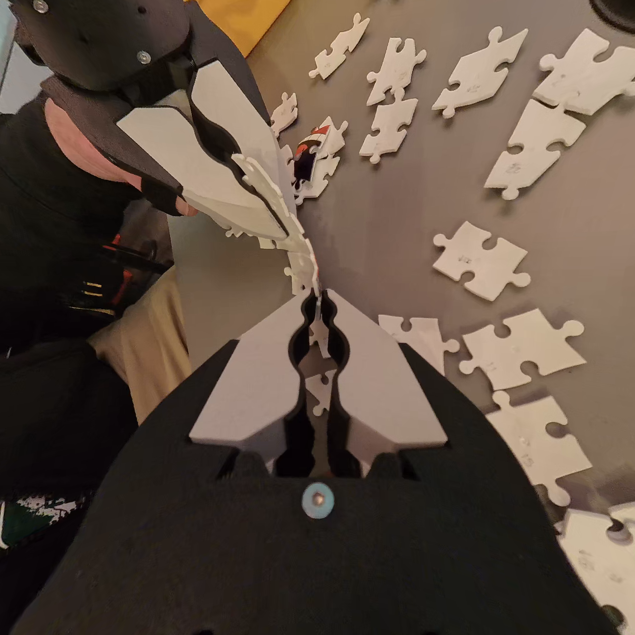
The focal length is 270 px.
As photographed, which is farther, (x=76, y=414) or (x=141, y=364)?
(x=141, y=364)

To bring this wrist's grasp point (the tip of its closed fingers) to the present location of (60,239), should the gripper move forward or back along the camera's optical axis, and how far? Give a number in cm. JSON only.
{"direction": "forward", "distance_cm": 8.9}

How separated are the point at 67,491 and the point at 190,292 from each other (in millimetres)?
172

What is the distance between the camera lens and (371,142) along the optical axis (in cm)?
15.9

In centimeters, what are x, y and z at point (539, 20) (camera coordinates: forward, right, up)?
(11.9, 10.0, 13.3)

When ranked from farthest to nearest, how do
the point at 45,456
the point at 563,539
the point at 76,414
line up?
the point at 76,414 > the point at 45,456 > the point at 563,539

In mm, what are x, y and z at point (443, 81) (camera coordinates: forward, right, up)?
(142, 67, 126)

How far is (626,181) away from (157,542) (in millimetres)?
171

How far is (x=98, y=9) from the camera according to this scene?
4.85 inches

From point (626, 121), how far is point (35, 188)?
0.347 meters

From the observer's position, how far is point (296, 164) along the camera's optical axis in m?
0.187

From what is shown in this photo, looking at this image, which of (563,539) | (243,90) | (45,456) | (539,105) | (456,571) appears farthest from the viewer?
(45,456)

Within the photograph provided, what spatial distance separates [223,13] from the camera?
8.94 inches

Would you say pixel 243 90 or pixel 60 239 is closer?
pixel 243 90

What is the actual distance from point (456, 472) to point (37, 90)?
15.041ft

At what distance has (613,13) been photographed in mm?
104

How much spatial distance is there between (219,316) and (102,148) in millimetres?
126

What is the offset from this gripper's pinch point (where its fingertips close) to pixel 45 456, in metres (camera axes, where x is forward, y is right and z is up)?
(0.043, -0.200, -0.117)

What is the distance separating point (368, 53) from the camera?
173mm

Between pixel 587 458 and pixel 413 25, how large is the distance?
0.763 feet

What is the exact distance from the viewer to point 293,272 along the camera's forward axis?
6.77 inches

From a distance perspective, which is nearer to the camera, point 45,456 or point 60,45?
point 60,45

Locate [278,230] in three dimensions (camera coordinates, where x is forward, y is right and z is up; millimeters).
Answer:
(149, -22, 49)

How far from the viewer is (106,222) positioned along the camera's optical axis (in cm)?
25.1

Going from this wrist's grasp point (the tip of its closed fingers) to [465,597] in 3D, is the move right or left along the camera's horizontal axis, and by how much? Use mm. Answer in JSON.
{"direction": "right", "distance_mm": 21}

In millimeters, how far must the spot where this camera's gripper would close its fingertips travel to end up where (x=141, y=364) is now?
235

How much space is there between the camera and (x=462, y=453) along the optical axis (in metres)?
0.061
